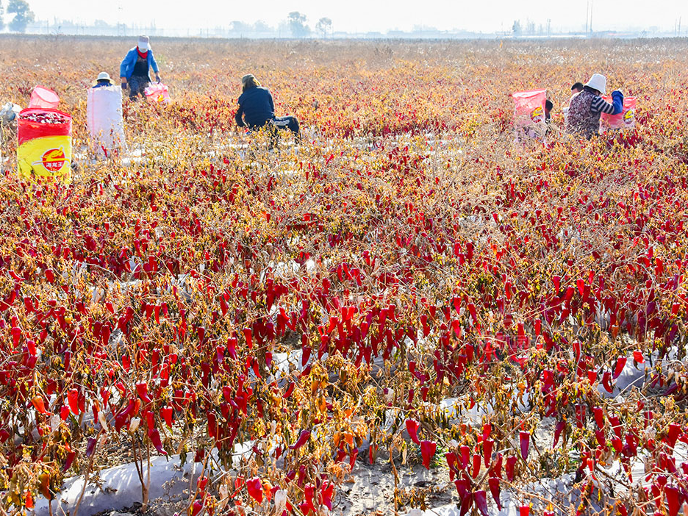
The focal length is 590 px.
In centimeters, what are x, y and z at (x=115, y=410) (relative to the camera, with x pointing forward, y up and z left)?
(230, -59, 88)

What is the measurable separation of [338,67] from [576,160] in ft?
58.2

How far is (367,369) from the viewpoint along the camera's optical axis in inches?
105

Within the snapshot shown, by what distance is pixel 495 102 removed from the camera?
11744 mm

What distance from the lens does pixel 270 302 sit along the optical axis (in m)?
3.02

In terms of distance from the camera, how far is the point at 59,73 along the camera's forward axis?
59.4 feet

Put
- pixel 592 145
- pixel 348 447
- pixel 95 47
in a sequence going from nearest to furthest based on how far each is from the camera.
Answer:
1. pixel 348 447
2. pixel 592 145
3. pixel 95 47

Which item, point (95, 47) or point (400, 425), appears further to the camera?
point (95, 47)

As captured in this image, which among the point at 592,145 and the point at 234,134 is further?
the point at 234,134

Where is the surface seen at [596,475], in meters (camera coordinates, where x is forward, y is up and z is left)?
(2.00, -0.75, -0.87)

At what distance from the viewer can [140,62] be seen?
10672mm

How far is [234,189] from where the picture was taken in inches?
210

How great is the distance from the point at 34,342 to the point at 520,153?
5560 mm

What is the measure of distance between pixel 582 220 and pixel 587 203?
511 mm

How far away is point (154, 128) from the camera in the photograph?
9.00m

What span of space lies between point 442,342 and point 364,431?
29.4 inches

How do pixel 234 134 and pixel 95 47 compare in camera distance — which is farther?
pixel 95 47

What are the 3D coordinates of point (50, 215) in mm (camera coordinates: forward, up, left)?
(4397, 315, 2154)

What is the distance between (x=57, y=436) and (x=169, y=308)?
109 cm

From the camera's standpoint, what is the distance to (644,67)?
2118 cm

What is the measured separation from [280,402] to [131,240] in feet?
7.27

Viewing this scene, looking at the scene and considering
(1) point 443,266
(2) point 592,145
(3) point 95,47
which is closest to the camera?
(1) point 443,266

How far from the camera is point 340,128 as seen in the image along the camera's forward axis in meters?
8.96
